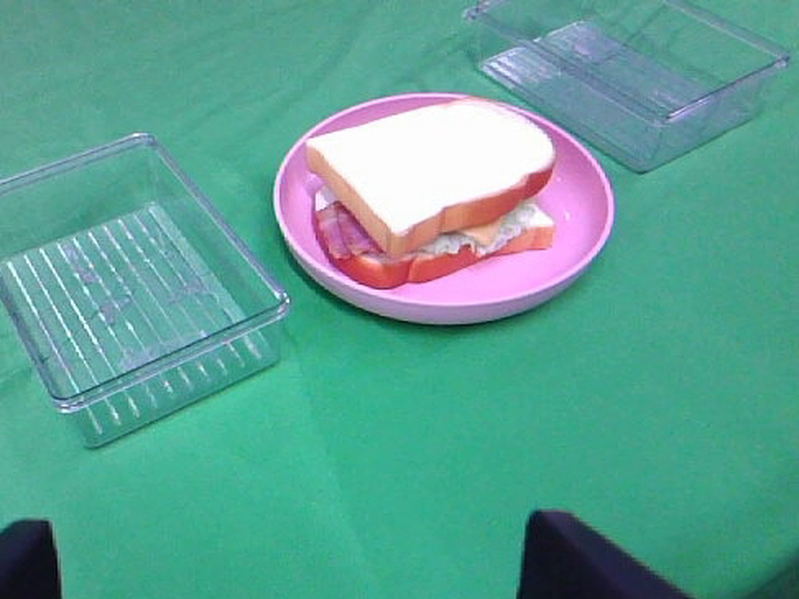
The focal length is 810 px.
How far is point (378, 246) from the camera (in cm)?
48.9
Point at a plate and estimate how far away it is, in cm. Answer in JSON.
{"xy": [498, 287], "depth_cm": 49.4}
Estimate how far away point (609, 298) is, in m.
0.490
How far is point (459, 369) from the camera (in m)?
0.459
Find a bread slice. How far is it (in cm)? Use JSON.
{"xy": [418, 173], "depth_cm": 49.0}
